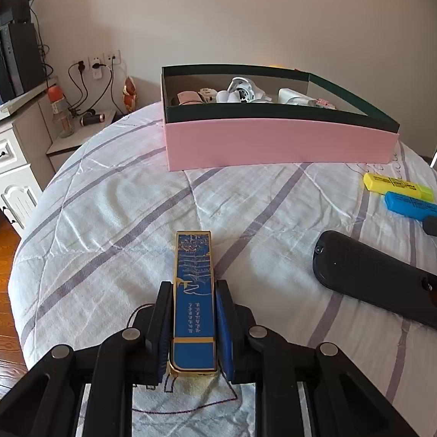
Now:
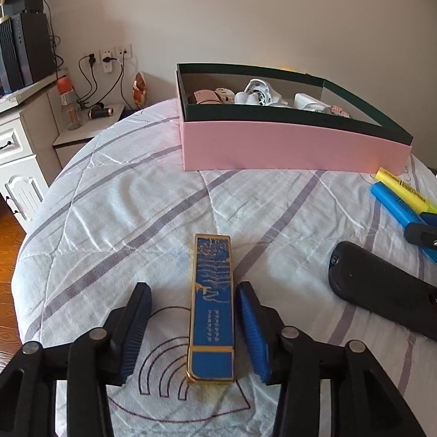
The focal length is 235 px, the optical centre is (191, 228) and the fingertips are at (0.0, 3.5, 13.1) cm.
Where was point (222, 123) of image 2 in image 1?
[205, 122]
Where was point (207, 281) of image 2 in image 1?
[188, 275]
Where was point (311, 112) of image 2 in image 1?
[294, 106]
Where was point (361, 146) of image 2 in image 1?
[348, 137]
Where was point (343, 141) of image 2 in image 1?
[329, 133]
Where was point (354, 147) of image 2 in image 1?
[340, 138]
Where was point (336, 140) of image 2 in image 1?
[321, 132]
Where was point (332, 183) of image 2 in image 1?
[317, 175]
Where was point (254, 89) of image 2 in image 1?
[237, 87]
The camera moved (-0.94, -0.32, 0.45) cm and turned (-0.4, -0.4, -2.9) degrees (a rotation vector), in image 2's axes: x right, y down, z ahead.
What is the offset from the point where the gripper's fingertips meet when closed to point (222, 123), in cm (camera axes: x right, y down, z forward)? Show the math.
In image 1: (205, 122)
Lens distortion: too large to triangulate
Estimated depth ≈ 16.9 cm
Right of the camera ≈ 2.5 cm
Down from the camera ≈ -8.2 cm
From the fingertips = (right, down, depth) − fingertips = (2.5, -8.2, 16.9) − (0.0, 3.5, 13.1) = (2.5, -11.7, 3.8) cm
Would closing now pinch that exact spot? no
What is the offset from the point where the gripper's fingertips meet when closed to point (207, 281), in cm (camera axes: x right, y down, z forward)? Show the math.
In image 1: (188, 275)
Lens distortion: small
Without the rotation = (188, 275) rotated by (0.4, 0.4, 2.9) degrees = (187, 273)
Parallax in x = 187 − 207 = -20 px
Pixels from centre = 187 − 191 = -4 px
Depth = (focal length × move right − pixels from centre × move ahead) ÷ parallax = (235 × (-0.94) − (-4) × 0.45) ÷ (-20) = (-220.9 − (-1.8)) ÷ (-20) = -219.1 ÷ (-20) = 11.0 cm
Right of the camera = (x − centre x) × depth ÷ focal length = (207 − 191) × 11.0 ÷ 235 = 0.7 cm
Down from the camera = (y − centre y) × depth ÷ focal length = (281 − 228) × 11.0 ÷ 235 = 2.5 cm
From the fingertips = (right, down, depth) − fingertips = (0.7, 2.5, 11.0) − (0.0, 3.5, 13.1) = (0.7, -1.0, -2.1) cm
Would closing now pinch that exact spot? maybe
